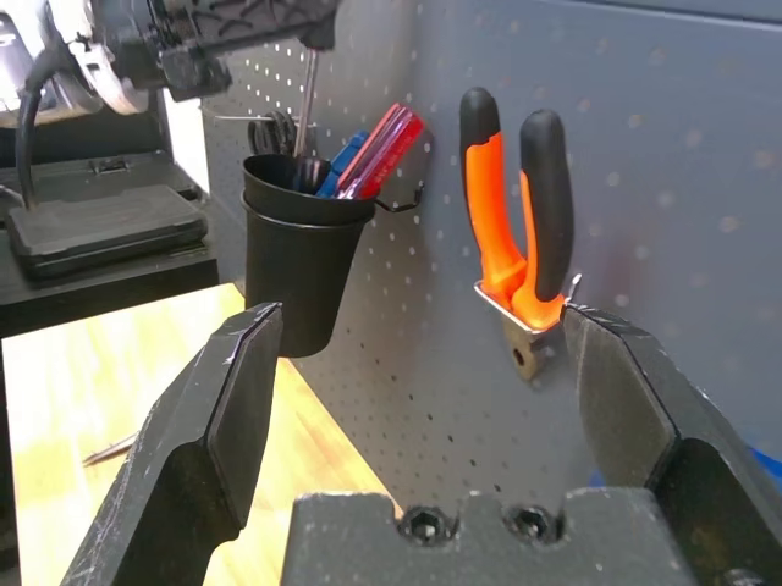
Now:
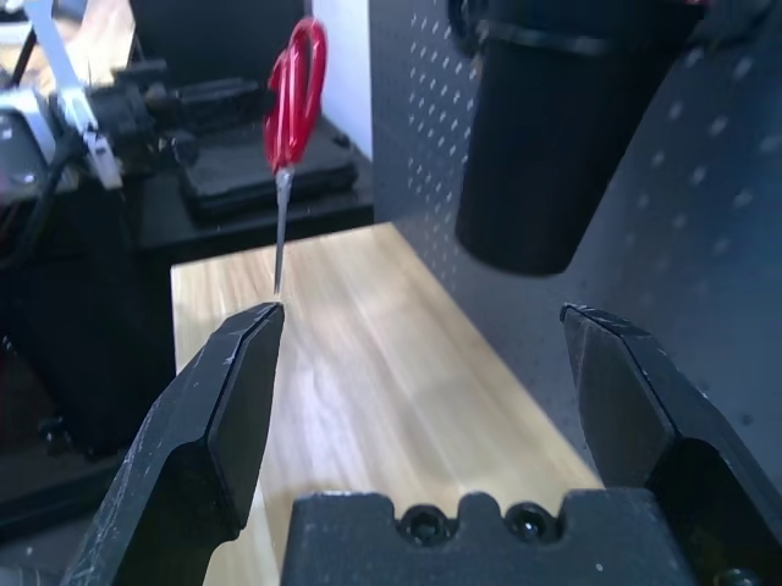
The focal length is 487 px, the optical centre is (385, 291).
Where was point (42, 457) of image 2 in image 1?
out of view
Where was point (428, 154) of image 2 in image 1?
hidden
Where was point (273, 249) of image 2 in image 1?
[120, 314]
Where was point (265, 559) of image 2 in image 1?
out of view
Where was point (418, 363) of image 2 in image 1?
hidden
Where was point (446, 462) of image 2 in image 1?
[276, 497]
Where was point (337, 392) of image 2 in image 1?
hidden
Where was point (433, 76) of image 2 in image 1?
hidden
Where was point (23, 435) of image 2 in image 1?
out of view
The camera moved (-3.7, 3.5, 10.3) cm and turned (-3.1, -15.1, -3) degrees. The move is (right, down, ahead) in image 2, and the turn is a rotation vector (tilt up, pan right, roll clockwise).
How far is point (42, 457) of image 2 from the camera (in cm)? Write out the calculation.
Match in image 1: out of view, so can't triangulate
Estimated depth ~ 105.8 cm
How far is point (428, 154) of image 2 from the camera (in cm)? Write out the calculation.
Match in image 1: hidden, so can't triangulate
Estimated depth ~ 51.0 cm
